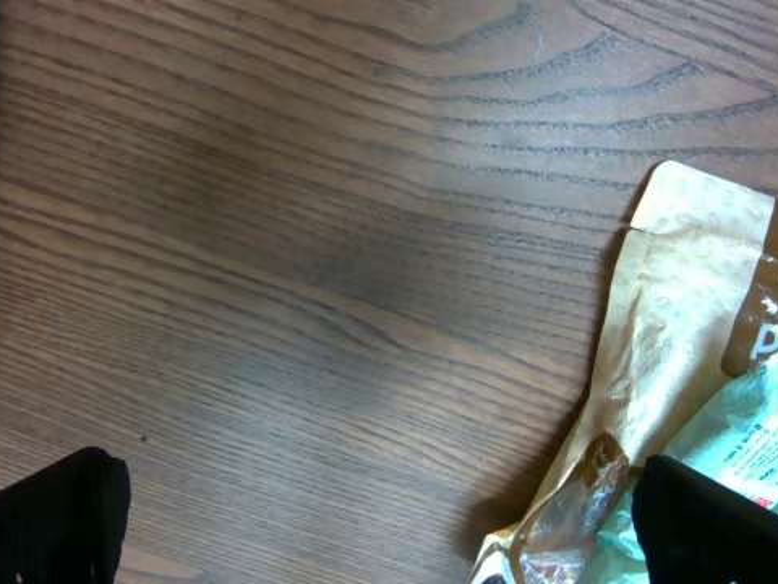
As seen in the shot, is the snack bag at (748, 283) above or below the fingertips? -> The snack bag at (748, 283) appears above the fingertips in the shot.
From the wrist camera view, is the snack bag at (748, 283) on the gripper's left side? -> No.
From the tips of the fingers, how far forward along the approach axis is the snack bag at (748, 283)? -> 0.101 meters along the approach axis.
